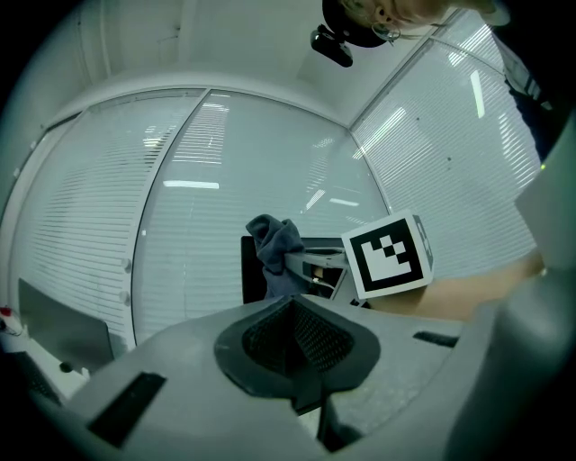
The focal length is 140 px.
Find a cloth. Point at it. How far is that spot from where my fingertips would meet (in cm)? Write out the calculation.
Where the fingertips would meet: at (298, 290), depth ≈ 11.0 cm
Cloth: at (276, 239), depth ≈ 21.3 cm
Ahead = object depth - fingertip depth = 21.3 - 11.0 = 10.3 cm
Right of the fingertips ≈ -2.8 cm
Down from the fingertips ≈ -3.6 cm
Distance = √(ahead² + right² + down²) = √(10.3² + (-2.8)² + (-3.6)²) = 11.3 cm
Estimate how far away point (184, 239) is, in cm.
36.3
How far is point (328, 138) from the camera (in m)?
0.91
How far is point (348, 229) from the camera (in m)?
0.64
